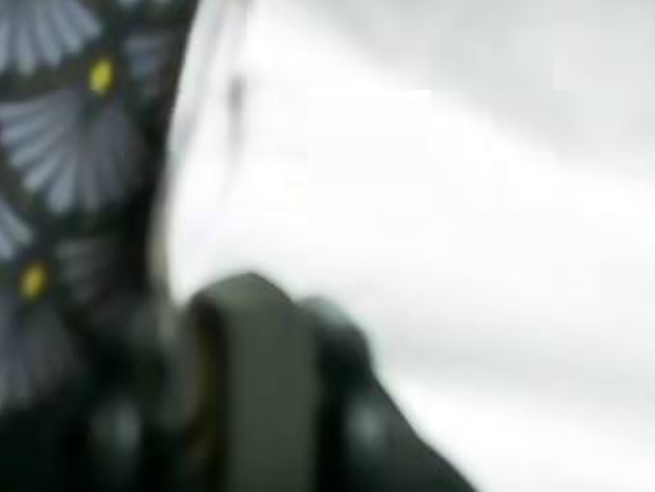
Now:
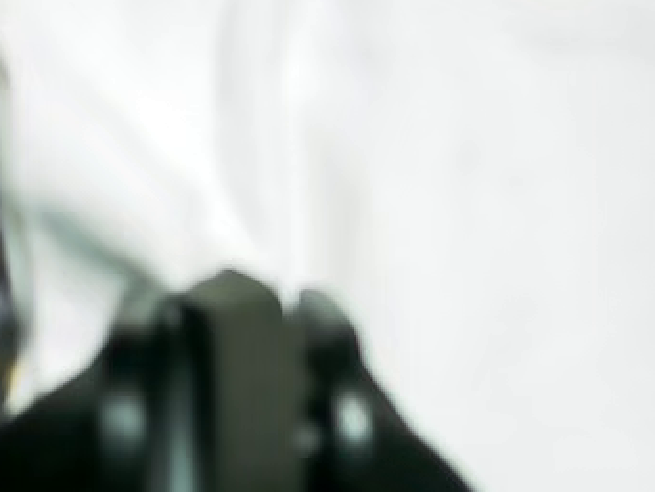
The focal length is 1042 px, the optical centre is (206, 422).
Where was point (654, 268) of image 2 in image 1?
out of view
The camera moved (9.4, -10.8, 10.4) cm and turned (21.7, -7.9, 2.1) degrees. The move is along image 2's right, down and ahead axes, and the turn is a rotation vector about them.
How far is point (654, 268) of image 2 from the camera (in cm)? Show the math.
Match in image 1: out of view, so can't triangulate
Depth by eye ≈ 13.1 cm
